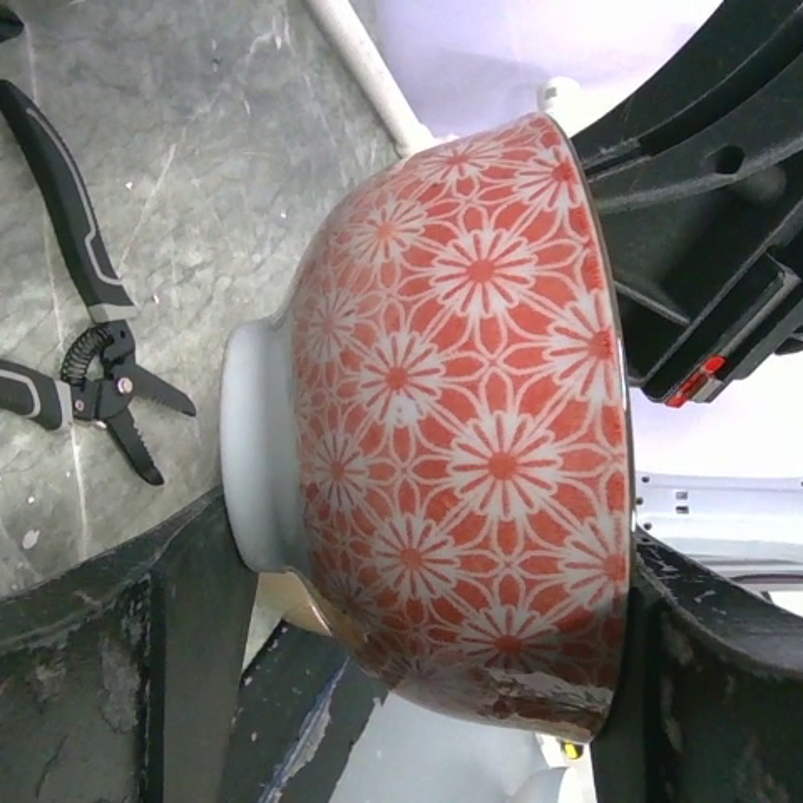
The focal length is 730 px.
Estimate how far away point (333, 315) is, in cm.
10.1
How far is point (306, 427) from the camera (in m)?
0.101
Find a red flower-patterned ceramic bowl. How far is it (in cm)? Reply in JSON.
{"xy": [424, 400], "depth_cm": 9.1}
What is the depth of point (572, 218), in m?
0.094
